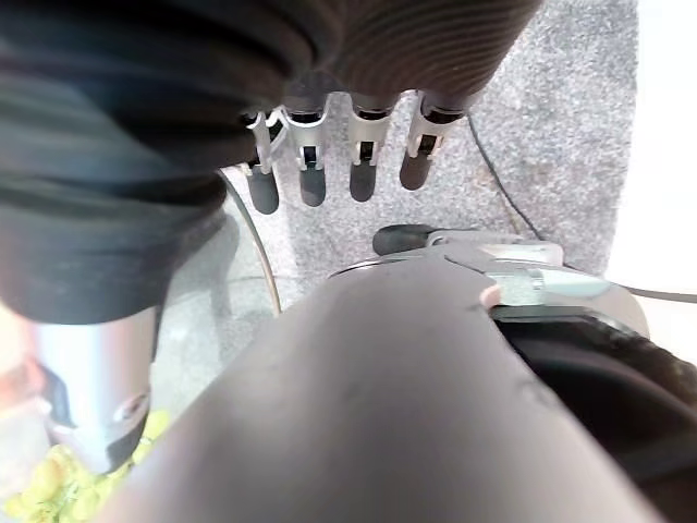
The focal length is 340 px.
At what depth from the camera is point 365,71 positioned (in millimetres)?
75

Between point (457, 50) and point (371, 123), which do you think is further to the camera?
point (371, 123)

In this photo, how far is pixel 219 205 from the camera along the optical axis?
6.3cm

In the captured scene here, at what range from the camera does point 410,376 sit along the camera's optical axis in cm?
9.0

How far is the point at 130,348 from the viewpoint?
0.203ft

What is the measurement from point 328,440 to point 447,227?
61.0 cm

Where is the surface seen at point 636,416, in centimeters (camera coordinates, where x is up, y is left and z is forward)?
(-3.3, -7.5, 8.4)

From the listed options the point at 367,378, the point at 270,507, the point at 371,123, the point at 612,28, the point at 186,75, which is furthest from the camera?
the point at 612,28

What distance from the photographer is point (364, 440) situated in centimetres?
7.3

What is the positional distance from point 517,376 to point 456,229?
1.877 ft

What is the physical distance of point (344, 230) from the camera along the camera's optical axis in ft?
2.19

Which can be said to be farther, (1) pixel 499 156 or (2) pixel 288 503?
(1) pixel 499 156

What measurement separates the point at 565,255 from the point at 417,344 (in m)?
0.63

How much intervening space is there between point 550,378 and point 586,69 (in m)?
0.69

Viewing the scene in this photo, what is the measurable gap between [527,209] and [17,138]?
68.7cm

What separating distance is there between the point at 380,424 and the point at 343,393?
1.3 centimetres

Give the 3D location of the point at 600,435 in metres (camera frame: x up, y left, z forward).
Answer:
(-0.038, -0.067, 0.085)

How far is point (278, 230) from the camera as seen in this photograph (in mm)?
697

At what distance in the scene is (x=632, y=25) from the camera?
0.54m

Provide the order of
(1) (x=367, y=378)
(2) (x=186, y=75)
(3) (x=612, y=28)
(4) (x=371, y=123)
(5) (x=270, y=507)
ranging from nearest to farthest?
1. (2) (x=186, y=75)
2. (5) (x=270, y=507)
3. (1) (x=367, y=378)
4. (4) (x=371, y=123)
5. (3) (x=612, y=28)

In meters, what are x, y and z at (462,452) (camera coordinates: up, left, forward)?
(-0.034, -0.026, 0.068)

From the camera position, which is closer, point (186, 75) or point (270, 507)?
point (186, 75)

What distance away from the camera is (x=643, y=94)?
1.803ft
